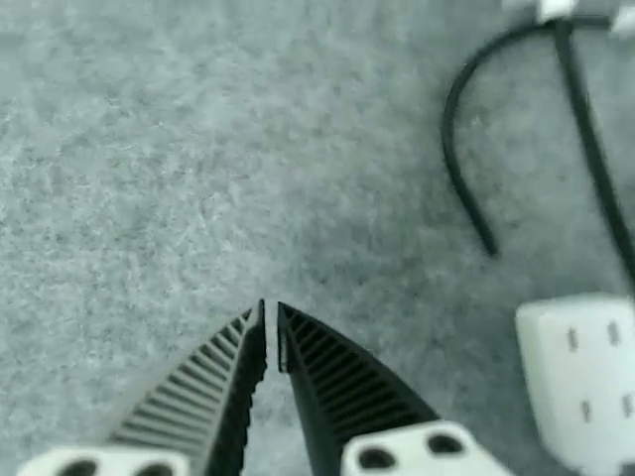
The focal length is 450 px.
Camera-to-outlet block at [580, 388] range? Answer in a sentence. The distance from the camera to the outlet block at [580, 388] is 5.2 inches.
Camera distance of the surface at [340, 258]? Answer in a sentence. Looking through the camera, the surface at [340, 258] is about 6.3 inches away.
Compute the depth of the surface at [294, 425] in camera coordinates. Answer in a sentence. The distance between the lens and the surface at [294, 425] is 6.1 inches.
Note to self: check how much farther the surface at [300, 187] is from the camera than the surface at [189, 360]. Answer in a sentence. Measured from the camera, the surface at [300, 187] sits behind the surface at [189, 360] by 2.8 inches.
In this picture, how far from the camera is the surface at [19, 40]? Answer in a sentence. The range from the camera to the surface at [19, 40] is 7.0 inches.
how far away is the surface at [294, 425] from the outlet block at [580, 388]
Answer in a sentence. The direct distance between the outlet block at [580, 388] and the surface at [294, 425] works out to 3.6 inches.
